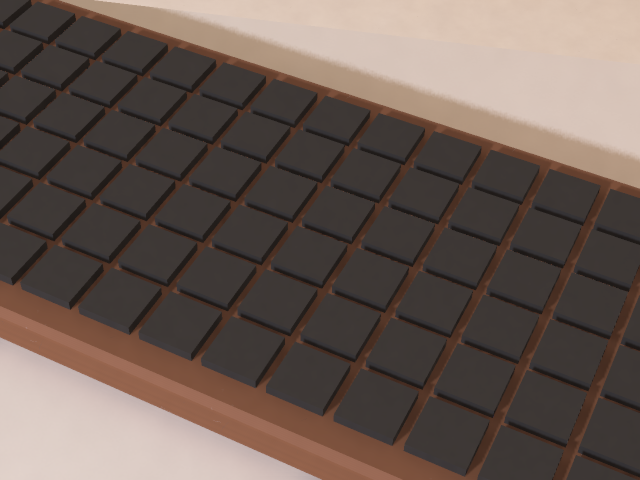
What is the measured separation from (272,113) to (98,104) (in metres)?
0.057

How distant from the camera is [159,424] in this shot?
0.959ft

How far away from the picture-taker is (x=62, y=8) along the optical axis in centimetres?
39.8

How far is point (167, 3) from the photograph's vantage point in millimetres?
2058

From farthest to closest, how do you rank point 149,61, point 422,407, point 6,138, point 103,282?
point 149,61, point 6,138, point 103,282, point 422,407

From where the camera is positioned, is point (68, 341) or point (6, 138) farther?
point (6, 138)

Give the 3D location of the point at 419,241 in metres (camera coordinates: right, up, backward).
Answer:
(0.028, 0.000, -0.317)

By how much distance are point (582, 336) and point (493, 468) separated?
4.9 cm

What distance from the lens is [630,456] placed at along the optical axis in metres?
0.268

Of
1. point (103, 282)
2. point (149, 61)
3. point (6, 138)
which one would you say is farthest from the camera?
point (149, 61)

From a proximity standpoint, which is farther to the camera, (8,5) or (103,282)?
(8,5)

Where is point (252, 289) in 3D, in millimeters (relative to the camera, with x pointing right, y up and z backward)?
(-18, -13, -303)

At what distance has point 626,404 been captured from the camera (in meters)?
0.282

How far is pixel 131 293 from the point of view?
0.988ft

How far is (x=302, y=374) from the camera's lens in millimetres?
283

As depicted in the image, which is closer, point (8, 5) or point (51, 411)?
point (51, 411)

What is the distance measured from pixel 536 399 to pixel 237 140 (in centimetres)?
12.6

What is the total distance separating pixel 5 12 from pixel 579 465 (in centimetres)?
25.1

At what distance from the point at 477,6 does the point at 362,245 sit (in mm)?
1826

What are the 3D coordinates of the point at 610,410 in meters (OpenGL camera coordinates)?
(0.072, -0.042, -0.277)

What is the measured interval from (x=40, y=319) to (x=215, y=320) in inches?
1.86

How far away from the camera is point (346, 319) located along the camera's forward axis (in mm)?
296

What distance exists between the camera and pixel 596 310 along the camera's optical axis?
30.0 centimetres
